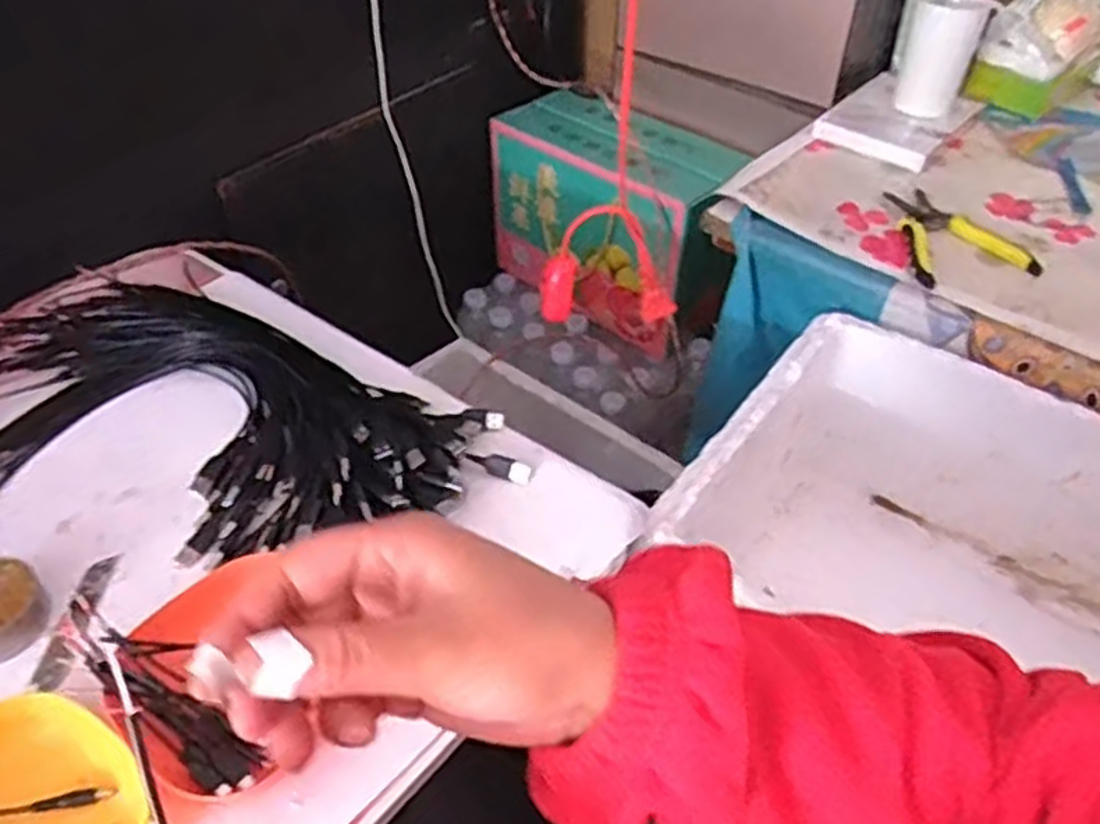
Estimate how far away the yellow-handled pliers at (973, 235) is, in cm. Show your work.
Opposite edges: (885, 191), (1036, 276)
Actual span across the view: about 16.9 cm
Apparent span = sqrt((1036 - 885)^2 + (276 - 191)^2) = 173 px
Focal length: about 870 px
Depth = focal length * actual span / apparent span = 870 * 16.9 / 173 = 85.0 cm
